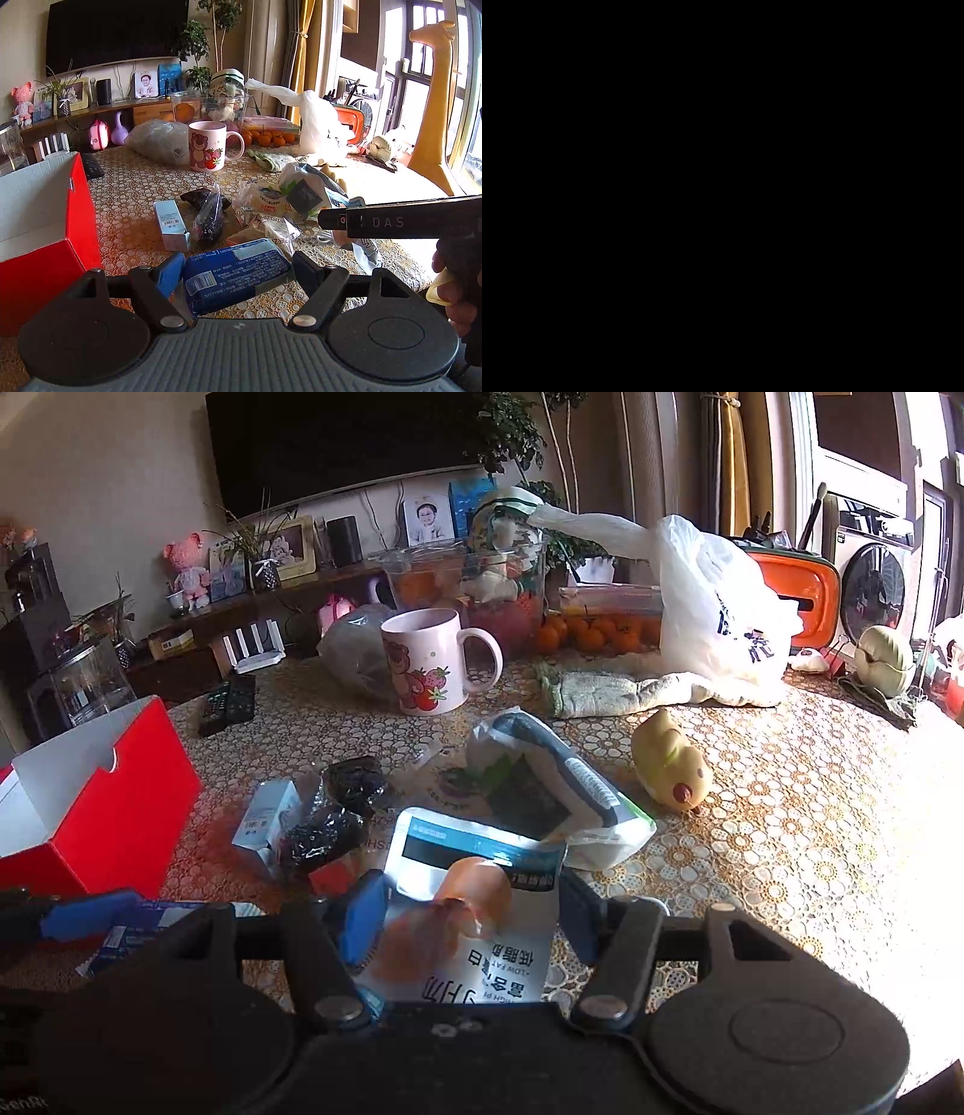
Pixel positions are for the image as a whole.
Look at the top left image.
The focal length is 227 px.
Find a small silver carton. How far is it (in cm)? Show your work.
Position in the image: (172, 224)
Endpoints: (160, 229), (184, 223)
Apparent span = √((184 - 160)² + (229 - 223)²) = 25 px
Real span ≈ 3.1 cm
Depth = focal length · real span / apparent span = 227 · 3.1 / 25 = 28.1 cm
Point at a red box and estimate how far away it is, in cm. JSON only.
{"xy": [45, 229], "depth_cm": 27.0}
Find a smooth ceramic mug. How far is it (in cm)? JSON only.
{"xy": [208, 146], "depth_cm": 44.6}
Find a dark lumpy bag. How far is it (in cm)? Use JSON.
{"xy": [208, 219], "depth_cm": 27.4}
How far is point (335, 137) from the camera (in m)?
0.572
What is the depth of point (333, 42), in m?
1.337
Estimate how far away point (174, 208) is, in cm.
30.4
